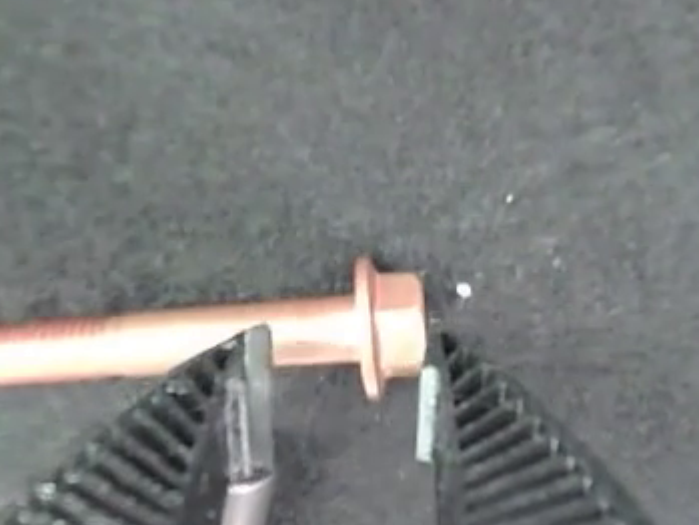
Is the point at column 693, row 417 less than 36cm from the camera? Yes
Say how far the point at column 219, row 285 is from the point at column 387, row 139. Around 3.7cm
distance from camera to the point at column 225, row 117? Around 13.6cm
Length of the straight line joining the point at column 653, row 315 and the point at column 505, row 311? Around 2.4cm
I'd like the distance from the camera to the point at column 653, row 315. Around 14.7cm
